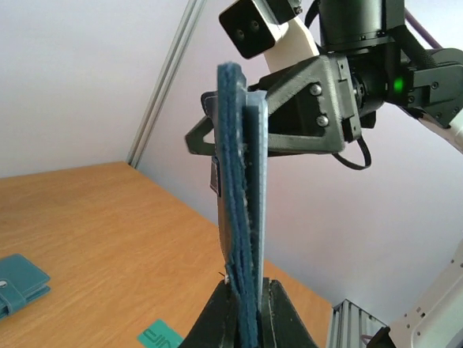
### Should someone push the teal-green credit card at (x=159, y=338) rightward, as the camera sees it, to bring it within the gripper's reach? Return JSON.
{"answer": "yes"}

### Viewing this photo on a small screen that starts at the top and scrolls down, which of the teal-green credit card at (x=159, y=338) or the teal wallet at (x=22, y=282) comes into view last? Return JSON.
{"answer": "the teal-green credit card"}

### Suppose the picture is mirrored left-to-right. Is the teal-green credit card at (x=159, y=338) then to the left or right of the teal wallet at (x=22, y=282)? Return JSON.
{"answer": "left"}

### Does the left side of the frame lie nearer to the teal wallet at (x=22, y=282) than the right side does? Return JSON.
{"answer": "yes"}

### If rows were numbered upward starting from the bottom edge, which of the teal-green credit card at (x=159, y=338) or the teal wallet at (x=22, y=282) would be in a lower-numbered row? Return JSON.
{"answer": "the teal-green credit card"}

